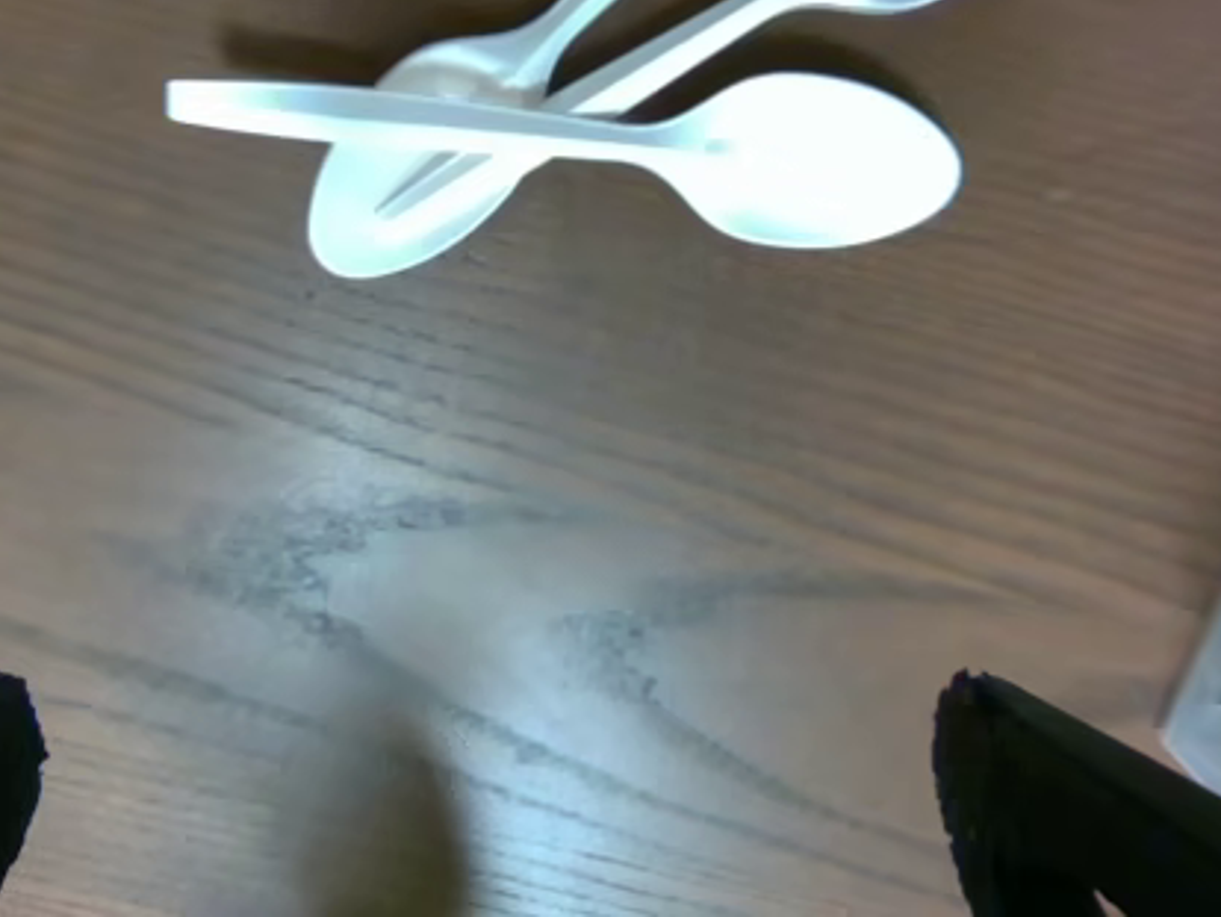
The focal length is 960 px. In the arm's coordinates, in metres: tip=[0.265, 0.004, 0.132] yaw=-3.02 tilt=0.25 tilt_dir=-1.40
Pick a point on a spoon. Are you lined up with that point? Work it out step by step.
Spoon: pixel (812, 166)
Spot straight below the gripper: (480, 402)
Gap right in the picture ~ 0.074 m
Gap up in the picture ~ 0.058 m
Picture right, in the arm's axes = (cos(yaw), sin(yaw)) = (cos(-3.02), sin(-3.02)) = (-0.993, -0.121)
Picture up, in the arm's axes = (-sin(yaw), cos(yaw)) = (0.121, -0.993)
Move = gap right * picture right + gap up * picture up = 0.074 * (-0.993, -0.121) + 0.058 * (0.121, -0.993) = (-0.066, -0.067) m
Goal = tip + move = (0.265, 0.004) + (-0.066, -0.067) = (0.199, -0.063) m
Distance to move = sqrt((-0.066)**2 + (-0.067)**2) = 0.094 m
Lined up (within 0.02 m)? 0.094 >= 0.02, so no
